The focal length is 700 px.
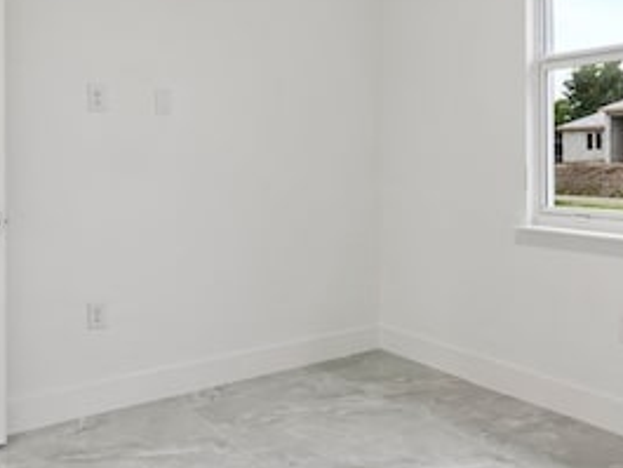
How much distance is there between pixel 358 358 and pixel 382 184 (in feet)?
3.37

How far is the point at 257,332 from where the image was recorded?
388 centimetres

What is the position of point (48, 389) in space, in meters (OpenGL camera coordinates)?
(-1.13, -0.66, -3.29)

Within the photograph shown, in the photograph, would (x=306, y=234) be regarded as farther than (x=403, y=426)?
Yes

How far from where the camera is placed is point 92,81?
3.27 metres

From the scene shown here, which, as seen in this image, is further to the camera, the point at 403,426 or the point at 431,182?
the point at 431,182

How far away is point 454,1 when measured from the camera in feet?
11.7

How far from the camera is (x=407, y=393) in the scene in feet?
11.5

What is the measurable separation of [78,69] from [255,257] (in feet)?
4.26

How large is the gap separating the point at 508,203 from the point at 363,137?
113 centimetres

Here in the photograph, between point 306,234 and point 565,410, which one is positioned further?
point 306,234

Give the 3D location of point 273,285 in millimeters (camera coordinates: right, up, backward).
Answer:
(-185, -267, -3921)

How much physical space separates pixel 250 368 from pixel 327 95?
1566 millimetres

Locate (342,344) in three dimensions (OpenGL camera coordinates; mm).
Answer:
(199, -624, -4149)

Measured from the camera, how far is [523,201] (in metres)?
3.29

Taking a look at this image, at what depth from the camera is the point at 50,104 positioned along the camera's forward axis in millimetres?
3179

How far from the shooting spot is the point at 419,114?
12.7ft

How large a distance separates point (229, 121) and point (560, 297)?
1.87 meters

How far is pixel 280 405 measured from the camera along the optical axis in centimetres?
340

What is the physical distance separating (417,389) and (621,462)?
3.66 feet

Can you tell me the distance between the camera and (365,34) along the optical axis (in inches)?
162
